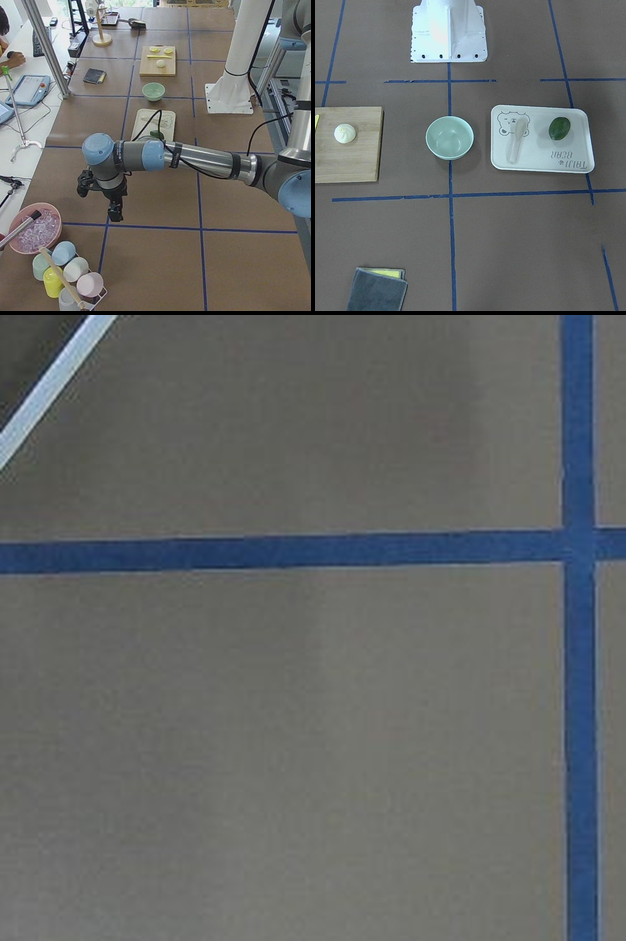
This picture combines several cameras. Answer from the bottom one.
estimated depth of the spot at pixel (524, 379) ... 36.0cm
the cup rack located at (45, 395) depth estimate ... 38.6cm
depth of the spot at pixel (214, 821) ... 38.7cm
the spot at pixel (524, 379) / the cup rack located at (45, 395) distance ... 14.9cm
